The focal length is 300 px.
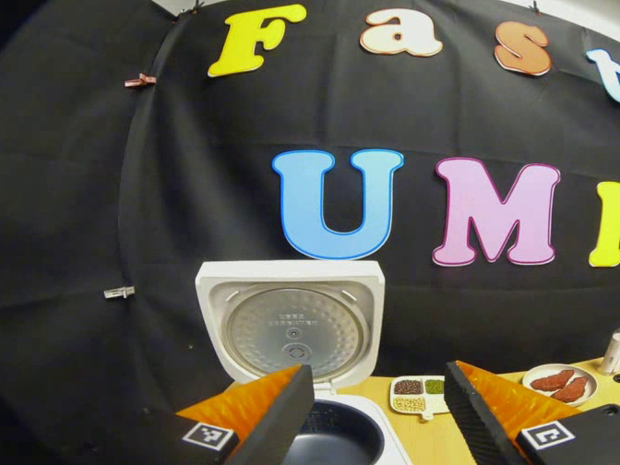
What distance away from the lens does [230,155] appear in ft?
2.56

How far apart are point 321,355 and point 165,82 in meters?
0.97

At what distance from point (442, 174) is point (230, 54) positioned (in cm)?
74.6

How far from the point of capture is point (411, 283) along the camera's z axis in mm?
697

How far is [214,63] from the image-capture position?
0.74 metres

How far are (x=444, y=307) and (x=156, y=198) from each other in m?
0.89

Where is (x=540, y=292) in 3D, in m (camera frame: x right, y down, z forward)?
(0.611, 0.192, 0.602)

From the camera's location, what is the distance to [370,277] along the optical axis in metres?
0.35

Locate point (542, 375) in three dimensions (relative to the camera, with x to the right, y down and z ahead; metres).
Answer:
(0.557, 0.422, 0.484)

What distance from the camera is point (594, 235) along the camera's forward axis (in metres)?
0.54

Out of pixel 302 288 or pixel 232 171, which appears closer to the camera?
pixel 302 288

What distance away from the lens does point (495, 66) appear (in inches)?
22.35

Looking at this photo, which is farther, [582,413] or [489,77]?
[489,77]

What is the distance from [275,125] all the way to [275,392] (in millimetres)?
749

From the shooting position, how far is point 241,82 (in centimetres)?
73.8

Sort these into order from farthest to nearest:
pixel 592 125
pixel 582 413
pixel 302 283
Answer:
1. pixel 592 125
2. pixel 302 283
3. pixel 582 413

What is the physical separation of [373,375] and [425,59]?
1015mm

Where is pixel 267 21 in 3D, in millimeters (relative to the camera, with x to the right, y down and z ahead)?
(-186, -749, 702)

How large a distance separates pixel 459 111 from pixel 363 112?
24.8 centimetres

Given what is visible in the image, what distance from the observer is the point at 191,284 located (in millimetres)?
814

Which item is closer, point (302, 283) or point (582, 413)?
point (582, 413)

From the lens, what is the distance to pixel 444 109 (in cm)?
63.5

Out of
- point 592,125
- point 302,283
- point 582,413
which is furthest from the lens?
point 592,125
